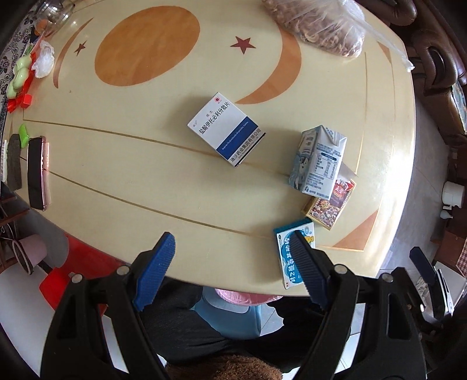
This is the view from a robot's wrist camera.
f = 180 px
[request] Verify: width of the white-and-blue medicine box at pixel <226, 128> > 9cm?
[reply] Nope.
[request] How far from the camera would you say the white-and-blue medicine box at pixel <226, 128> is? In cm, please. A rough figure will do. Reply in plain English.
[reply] Relative to the camera, the white-and-blue medicine box at pixel <226, 128> sits at a depth of 22cm.
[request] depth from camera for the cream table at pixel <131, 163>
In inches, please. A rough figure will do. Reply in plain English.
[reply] In camera coordinates, the cream table at pixel <131, 163> has a depth of 9in.
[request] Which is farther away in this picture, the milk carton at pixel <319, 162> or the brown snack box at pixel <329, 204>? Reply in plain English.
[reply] Of the milk carton at pixel <319, 162> and the brown snack box at pixel <329, 204>, the camera is farther from the brown snack box.
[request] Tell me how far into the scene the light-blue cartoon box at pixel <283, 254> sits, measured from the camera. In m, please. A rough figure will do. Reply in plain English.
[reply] The depth of the light-blue cartoon box at pixel <283, 254> is 0.25m.
